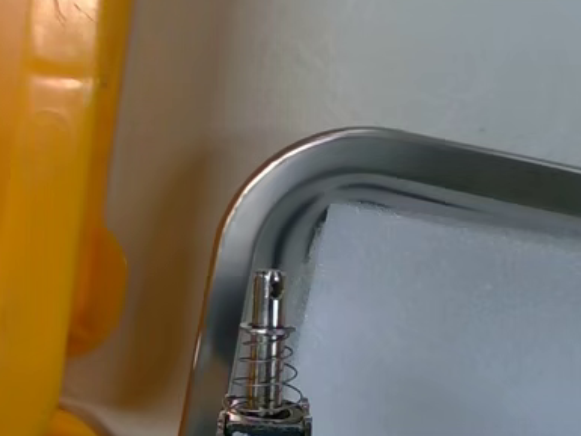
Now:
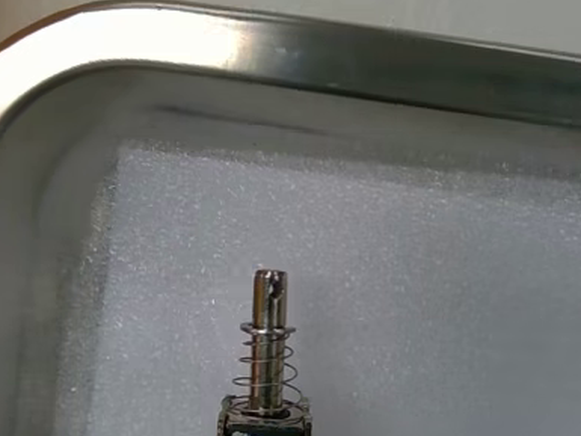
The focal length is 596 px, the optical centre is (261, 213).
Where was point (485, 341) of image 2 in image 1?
[569, 351]
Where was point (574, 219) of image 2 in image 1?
out of view
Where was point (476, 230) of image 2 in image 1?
[571, 275]
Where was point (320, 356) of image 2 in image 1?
[453, 352]
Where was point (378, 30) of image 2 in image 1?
[533, 162]
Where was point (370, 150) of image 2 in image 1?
[504, 217]
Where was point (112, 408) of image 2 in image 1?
[307, 375]
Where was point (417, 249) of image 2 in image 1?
[528, 285]
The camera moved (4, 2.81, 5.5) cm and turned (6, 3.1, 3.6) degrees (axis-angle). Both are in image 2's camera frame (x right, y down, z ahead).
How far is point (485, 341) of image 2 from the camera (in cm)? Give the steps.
Match in image 1: (569, 351)
Lens distortion: small
With the camera's turn undone = (569, 351) rotated by (-6, -3.1, -3.6) degrees = (547, 395)
Shift in x = 547 - 485 = 62 px
Pixels from centre = 547 - 261 = 286 px
Depth = (focal length * move right - pixels from centre * move ahead) / shift = (596 * 4 - 286 * 5.5) / 62 = (2384 - 1573) / 62 = 811 / 62 = 13.1 cm
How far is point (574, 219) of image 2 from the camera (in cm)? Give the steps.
Match in image 1: out of view, so can't triangulate
Depth by eye ≈ 12.4 cm
